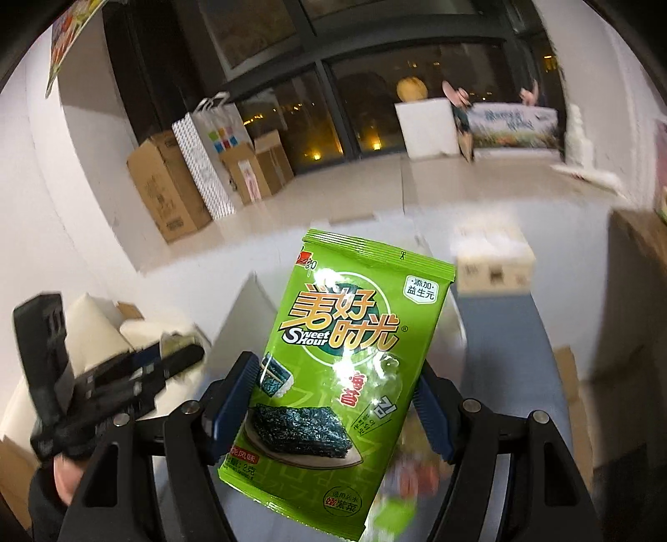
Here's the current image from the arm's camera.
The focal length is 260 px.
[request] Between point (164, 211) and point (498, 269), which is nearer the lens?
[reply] point (498, 269)
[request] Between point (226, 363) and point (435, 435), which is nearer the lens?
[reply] point (435, 435)
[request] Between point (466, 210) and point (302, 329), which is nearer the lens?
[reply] point (302, 329)
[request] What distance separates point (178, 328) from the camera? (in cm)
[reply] 82.4 cm
